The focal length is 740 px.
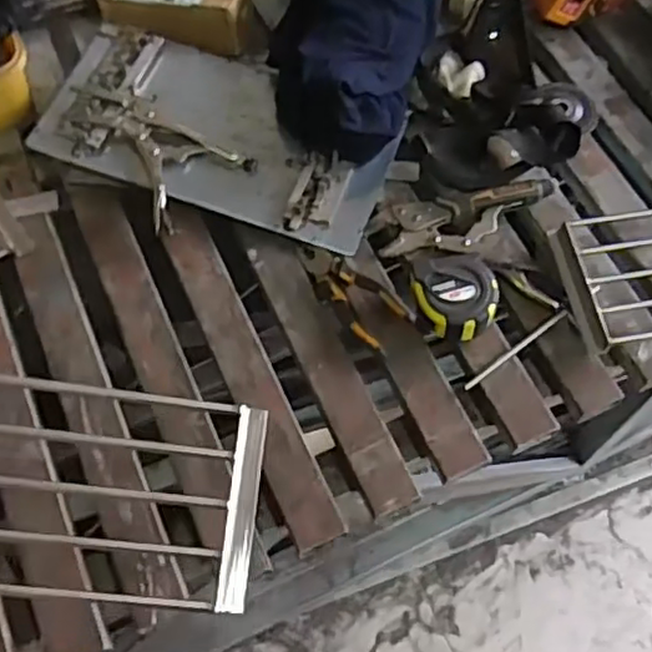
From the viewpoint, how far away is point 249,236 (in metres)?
0.810

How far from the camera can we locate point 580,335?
748 mm

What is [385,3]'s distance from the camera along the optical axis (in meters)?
0.846

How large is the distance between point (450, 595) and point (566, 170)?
0.942m

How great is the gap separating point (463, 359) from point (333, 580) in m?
0.738

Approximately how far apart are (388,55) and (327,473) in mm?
451

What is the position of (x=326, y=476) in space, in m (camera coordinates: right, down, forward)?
(0.000, 0.146, 0.709)

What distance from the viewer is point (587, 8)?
0.912 m

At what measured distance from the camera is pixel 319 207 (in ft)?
2.653

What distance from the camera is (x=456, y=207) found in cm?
79.8

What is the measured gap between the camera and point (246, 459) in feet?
1.849

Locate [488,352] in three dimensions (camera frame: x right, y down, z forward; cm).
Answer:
(16.6, 2.7, 75.0)

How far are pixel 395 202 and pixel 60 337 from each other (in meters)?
0.381

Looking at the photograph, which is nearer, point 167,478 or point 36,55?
point 167,478

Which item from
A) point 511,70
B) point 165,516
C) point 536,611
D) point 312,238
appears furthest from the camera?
point 536,611

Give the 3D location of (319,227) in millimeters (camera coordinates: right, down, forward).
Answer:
(-6, -105, 802)

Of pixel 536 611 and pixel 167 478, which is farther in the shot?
pixel 536 611

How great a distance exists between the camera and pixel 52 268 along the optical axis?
0.807 meters

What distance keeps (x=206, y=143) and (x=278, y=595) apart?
0.868 meters

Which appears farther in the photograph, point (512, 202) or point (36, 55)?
point (36, 55)

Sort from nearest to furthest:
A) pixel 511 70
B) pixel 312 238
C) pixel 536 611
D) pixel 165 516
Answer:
pixel 165 516, pixel 312 238, pixel 511 70, pixel 536 611

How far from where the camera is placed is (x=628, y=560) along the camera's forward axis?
1.461 m

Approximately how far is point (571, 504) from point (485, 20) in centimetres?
99.9
